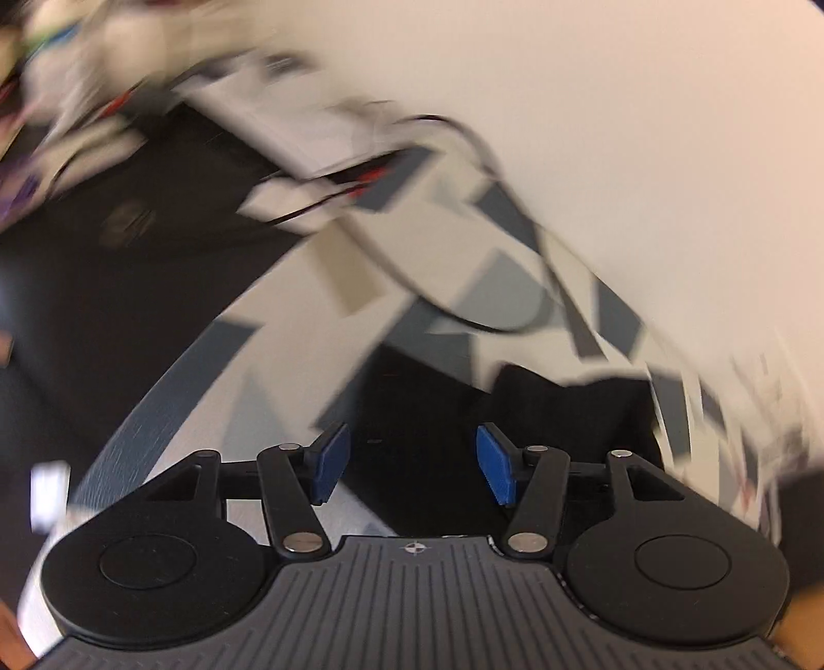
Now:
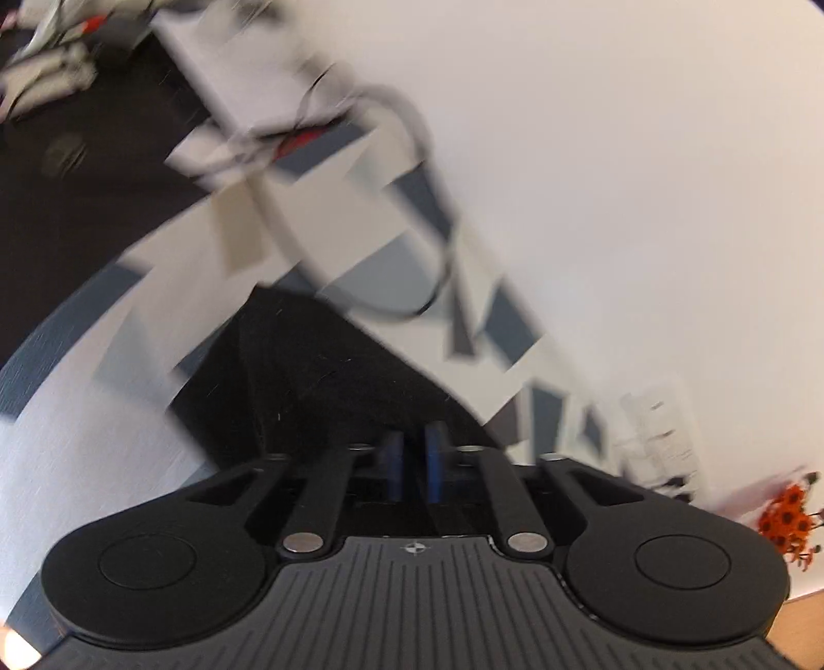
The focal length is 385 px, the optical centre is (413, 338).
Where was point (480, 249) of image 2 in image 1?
[569, 252]
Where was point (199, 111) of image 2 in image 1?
[259, 161]
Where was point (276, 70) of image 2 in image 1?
[324, 115]
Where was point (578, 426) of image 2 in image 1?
[701, 403]
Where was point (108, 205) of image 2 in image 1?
[191, 264]
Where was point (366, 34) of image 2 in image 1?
[401, 64]
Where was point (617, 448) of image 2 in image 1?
[735, 418]
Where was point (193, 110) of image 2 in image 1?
[253, 161]
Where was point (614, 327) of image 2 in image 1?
[710, 297]
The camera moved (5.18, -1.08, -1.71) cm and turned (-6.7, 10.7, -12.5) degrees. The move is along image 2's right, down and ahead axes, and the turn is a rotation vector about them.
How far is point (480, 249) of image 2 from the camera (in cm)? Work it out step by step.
Same point in image 1: (569, 252)
Lens distortion: too large to triangulate
Depth by eye ≈ 49.4 cm
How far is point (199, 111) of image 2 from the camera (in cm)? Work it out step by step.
Same point in image 1: (259, 161)
Lens distortion: too large to triangulate
Depth by eye ≈ 26.3 cm
